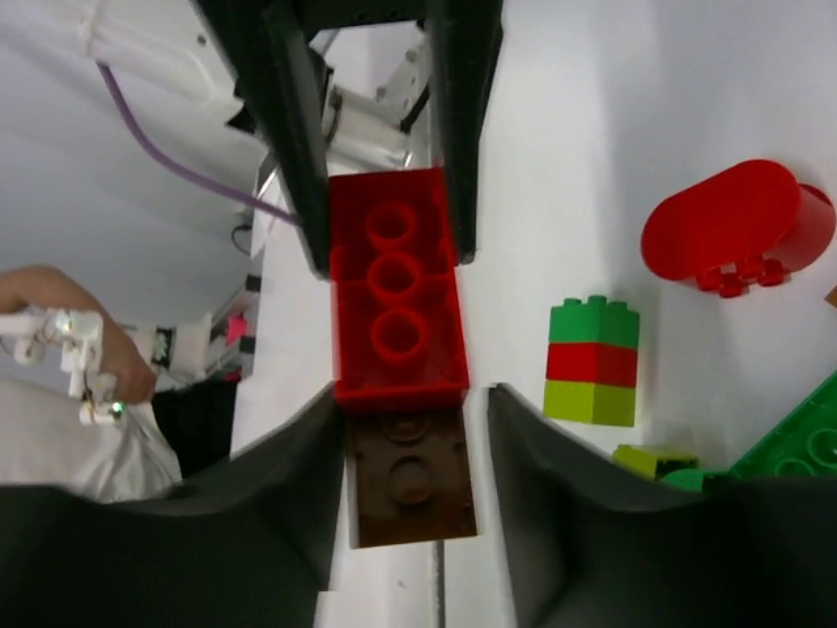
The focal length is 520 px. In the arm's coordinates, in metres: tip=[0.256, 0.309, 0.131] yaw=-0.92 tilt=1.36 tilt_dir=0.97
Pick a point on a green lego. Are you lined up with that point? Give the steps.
Green lego: pixel (651, 461)
Spot straight below the gripper: (696, 426)
Error right in the picture ~ -0.005 m
Error up in the picture ~ -0.015 m
Picture right, in the arm's axes = (cos(yaw), sin(yaw)) = (cos(-0.92), sin(-0.92)) = (0.606, -0.796)
Picture up, in the arm's axes = (-sin(yaw), cos(yaw)) = (0.796, 0.606)
Move = error right * picture right + error up * picture up = -0.005 * (0.606, -0.796) + (-0.015) * (0.796, 0.606) = (-0.015, -0.005) m
Target = tip + move = (0.256, 0.309) + (-0.015, -0.005) = (0.241, 0.304) m
Distance to move = sqrt((-0.015)**2 + (-0.005)**2) = 0.016 m
Lined up (within 0.02 m)? 0.016 < 0.02, so yes
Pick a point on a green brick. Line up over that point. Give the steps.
Green brick: pixel (606, 321)
Spot straight below the gripper: (696, 426)
Error right in the picture ~ -0.021 m
Error up in the picture ~ 0.050 m
Picture right, in the arm's axes = (cos(yaw), sin(yaw)) = (cos(-0.92), sin(-0.92)) = (0.606, -0.796)
Picture up, in the arm's axes = (-sin(yaw), cos(yaw)) = (0.796, 0.606)
Move = error right * picture right + error up * picture up = -0.021 * (0.606, -0.796) + 0.050 * (0.796, 0.606) = (0.027, 0.047) m
Target = tip + move = (0.256, 0.309) + (0.027, 0.047) = (0.283, 0.356) m
Distance to move = sqrt(0.027**2 + 0.047**2) = 0.054 m
Lined up to begin with (within 0.02 m)? 0.054 >= 0.02, so no
